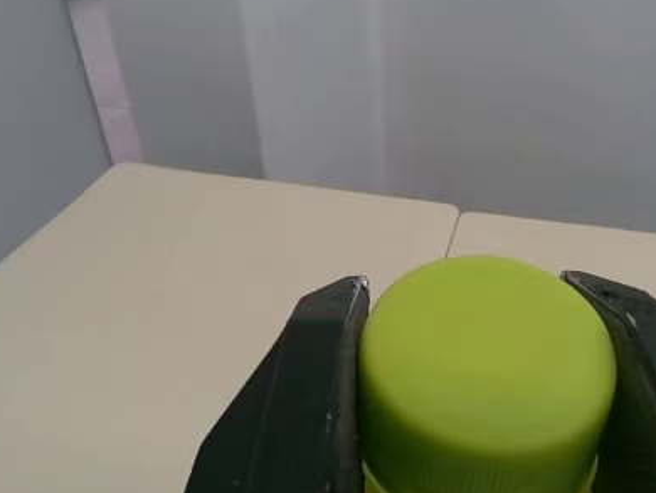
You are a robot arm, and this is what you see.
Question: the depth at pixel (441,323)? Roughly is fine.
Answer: 8 centimetres

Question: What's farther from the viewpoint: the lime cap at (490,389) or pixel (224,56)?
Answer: pixel (224,56)

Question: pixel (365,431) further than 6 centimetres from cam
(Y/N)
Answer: Y

